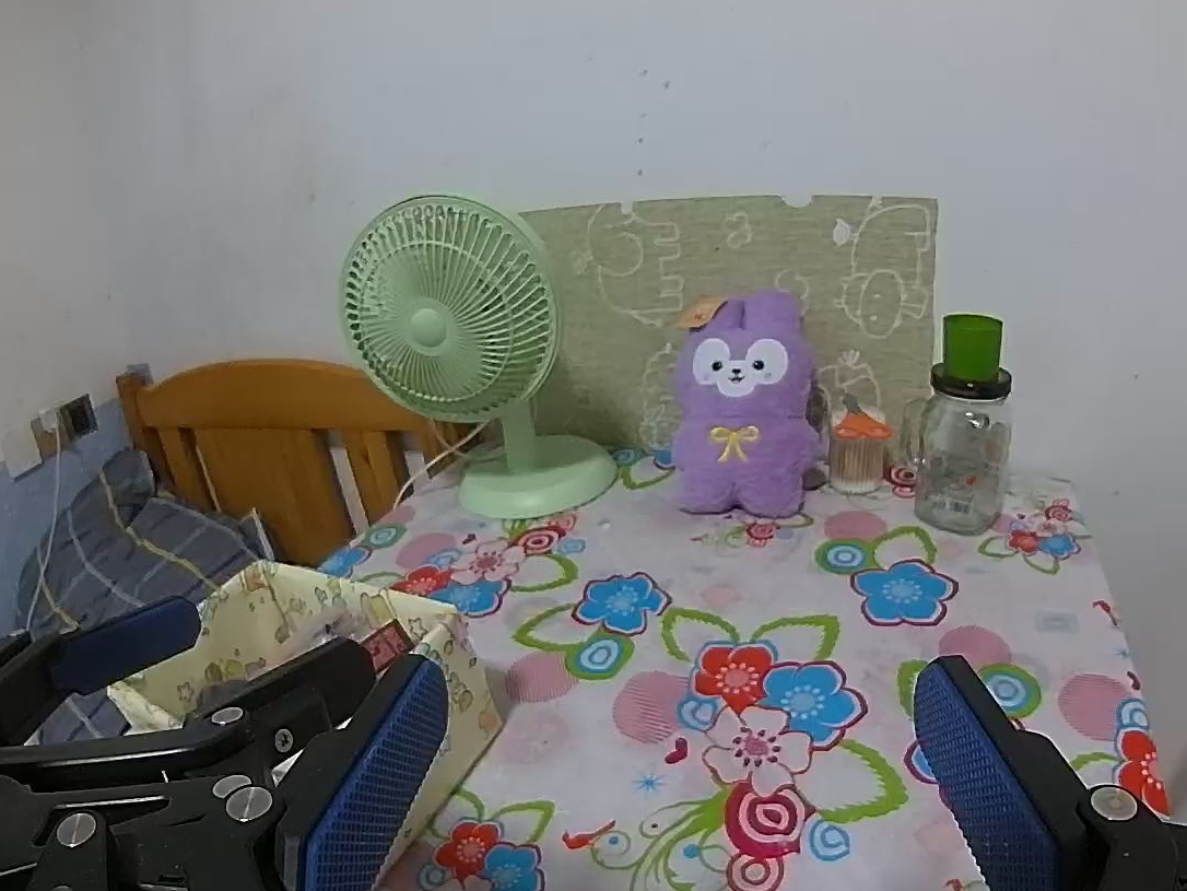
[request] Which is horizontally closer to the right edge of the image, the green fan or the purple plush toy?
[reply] the purple plush toy
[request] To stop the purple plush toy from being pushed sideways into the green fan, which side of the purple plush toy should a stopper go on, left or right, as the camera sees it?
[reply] left
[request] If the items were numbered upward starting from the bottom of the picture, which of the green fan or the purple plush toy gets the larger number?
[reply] the green fan
